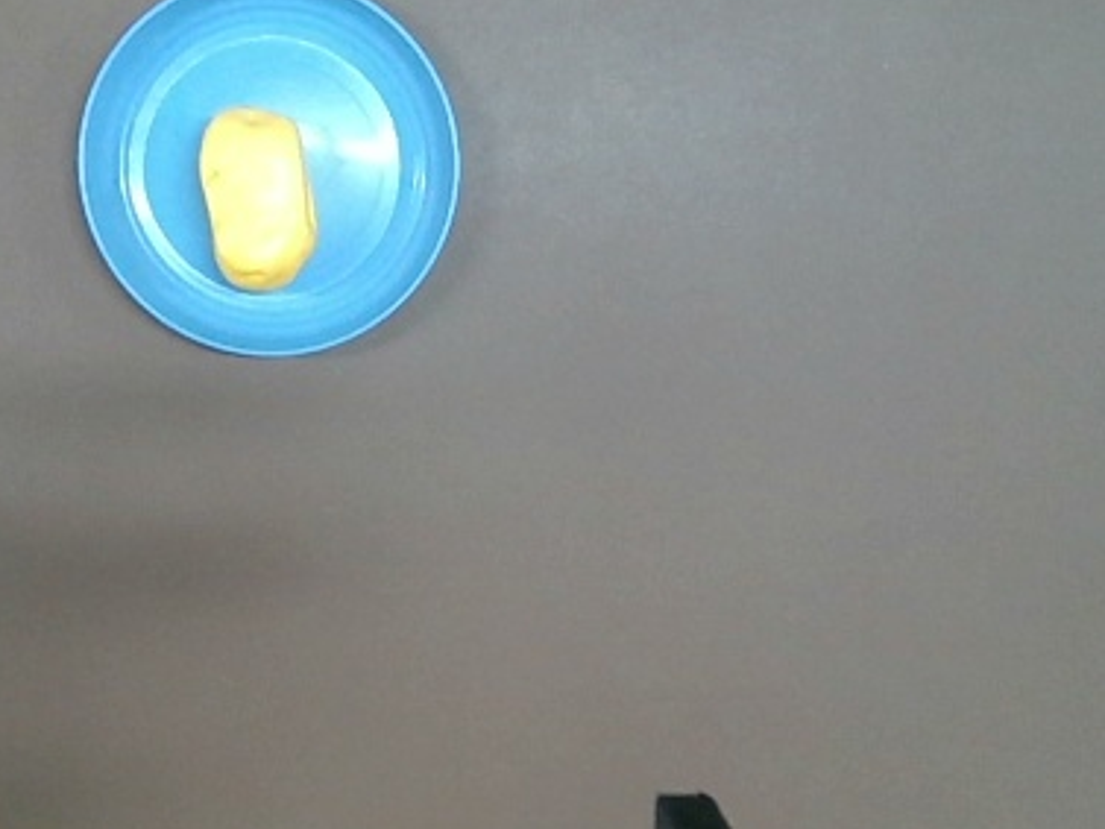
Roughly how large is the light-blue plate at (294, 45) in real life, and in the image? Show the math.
Real span: about 19.4 cm
Opposite edges: (133, 27), (402, 297)
Span in the image = sqrt((402 - 133)^2 + (297 - 27)^2) = 381 px
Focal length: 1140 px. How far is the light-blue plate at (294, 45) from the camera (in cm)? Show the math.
Depth = focal length * real span / span in the image = 1140 * 19.4 / 381 = 58.0 cm
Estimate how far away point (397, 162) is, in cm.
60.5
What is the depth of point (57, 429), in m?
0.63
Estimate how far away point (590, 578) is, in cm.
65.2
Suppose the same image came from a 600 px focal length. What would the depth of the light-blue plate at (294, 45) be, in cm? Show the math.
Depth = focal length * real span / span in the image = 600 * 19.4 / 381 = 30.6 cm
